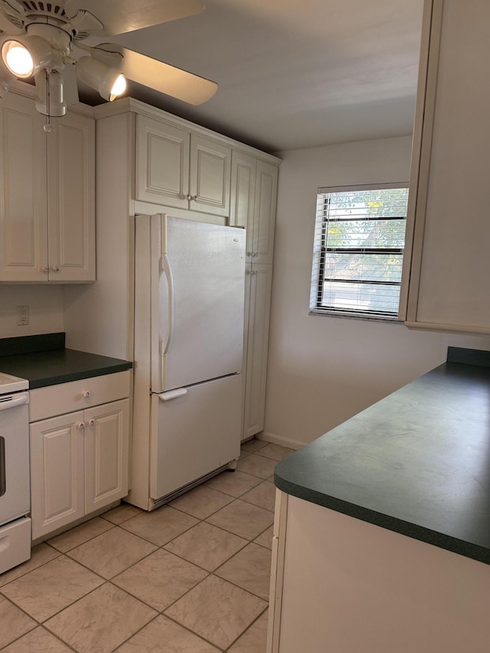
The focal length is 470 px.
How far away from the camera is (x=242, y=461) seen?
11.9 ft

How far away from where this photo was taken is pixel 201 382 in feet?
9.77

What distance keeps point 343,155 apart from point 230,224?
101cm

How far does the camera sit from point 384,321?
3.38 metres

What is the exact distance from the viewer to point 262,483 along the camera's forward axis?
3.24 metres

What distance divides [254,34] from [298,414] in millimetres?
2758

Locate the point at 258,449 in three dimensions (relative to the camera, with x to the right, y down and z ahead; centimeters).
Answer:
(11, 102, 386)

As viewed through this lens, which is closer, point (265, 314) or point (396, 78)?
point (396, 78)

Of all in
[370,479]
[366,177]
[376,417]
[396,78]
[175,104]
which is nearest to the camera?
[370,479]

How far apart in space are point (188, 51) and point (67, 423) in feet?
6.17

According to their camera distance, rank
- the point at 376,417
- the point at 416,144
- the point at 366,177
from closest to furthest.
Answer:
the point at 416,144, the point at 376,417, the point at 366,177

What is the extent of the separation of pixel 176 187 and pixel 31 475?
1.79 metres

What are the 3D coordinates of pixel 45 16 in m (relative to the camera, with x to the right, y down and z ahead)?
(-0.52, -0.81, 1.22)

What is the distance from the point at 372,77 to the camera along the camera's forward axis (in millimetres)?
2295

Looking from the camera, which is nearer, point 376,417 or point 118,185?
point 376,417

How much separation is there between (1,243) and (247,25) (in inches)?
61.2

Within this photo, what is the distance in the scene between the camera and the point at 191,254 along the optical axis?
274cm

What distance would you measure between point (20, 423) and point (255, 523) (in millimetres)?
1424

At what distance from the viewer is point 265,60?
2124 mm

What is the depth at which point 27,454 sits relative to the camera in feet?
7.28

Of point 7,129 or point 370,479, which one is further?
point 7,129

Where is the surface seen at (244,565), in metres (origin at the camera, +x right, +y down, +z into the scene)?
(0.00, 1.20, 2.33)

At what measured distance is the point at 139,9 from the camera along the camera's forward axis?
1.23 metres
